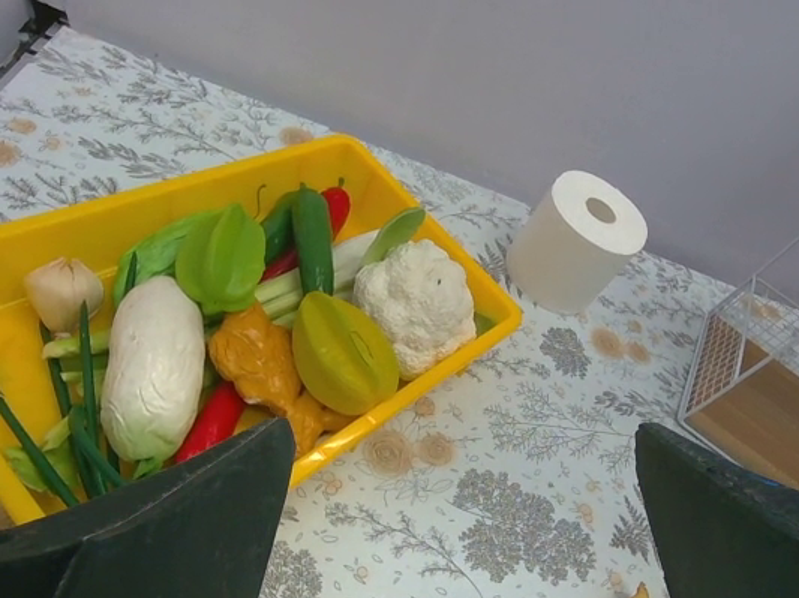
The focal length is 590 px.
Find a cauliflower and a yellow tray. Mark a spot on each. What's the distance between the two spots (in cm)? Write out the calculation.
Cauliflower: at (414, 293), depth: about 44.0 cm
Yellow tray: at (95, 231), depth: about 40.5 cm
Gap across the image: about 22.3 cm
Depth gap = 44.0 - 40.5 = 3.5 cm
Straight-line distance = sqrt(gap across the image^2 + depth gap^2) = sqrt(22.3^2 + 3.5^2) = 22.6 cm
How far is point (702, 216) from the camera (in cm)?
73.9
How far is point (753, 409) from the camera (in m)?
0.652
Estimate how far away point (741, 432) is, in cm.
62.4
